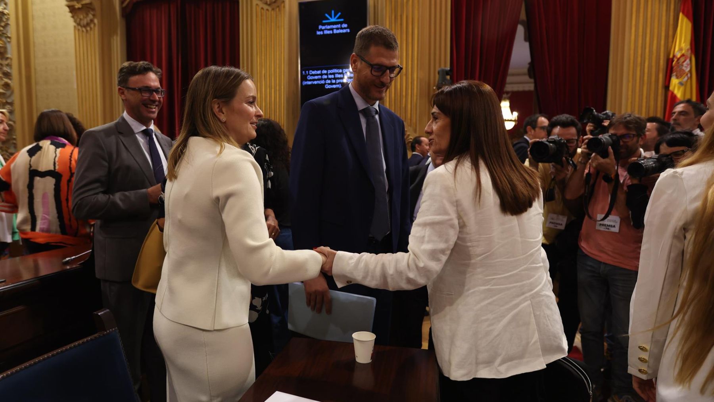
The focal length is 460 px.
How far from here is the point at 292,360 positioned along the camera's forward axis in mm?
1235

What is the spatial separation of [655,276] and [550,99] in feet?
13.3

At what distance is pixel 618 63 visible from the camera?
439 cm

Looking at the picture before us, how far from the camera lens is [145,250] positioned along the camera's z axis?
5.45ft

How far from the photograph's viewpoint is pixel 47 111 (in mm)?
2830

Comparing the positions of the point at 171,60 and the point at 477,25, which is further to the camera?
the point at 171,60

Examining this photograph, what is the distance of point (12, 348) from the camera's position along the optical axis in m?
1.79

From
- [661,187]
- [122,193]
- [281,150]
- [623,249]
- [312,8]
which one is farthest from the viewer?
[312,8]

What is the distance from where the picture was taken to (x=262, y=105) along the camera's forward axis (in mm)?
5348

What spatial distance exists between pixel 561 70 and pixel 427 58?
137 cm

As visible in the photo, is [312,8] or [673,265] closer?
[673,265]

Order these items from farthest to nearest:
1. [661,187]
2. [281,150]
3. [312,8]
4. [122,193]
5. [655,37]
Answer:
[312,8] > [655,37] > [281,150] > [122,193] > [661,187]

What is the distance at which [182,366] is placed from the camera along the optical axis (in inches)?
47.2

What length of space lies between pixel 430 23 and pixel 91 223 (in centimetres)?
364

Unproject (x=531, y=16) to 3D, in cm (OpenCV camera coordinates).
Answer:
(180, -190, 475)

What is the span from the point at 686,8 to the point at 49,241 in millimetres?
5224

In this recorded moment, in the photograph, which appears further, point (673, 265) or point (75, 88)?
point (75, 88)

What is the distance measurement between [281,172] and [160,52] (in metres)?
4.07

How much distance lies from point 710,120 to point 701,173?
5.8 inches

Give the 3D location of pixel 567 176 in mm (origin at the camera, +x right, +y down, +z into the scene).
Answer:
(1180, -138, 2588)

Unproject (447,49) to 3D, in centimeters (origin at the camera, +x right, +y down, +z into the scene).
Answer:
(93, -157, 477)

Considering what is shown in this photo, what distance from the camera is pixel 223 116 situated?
4.25 ft

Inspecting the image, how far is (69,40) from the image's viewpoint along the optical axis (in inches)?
229
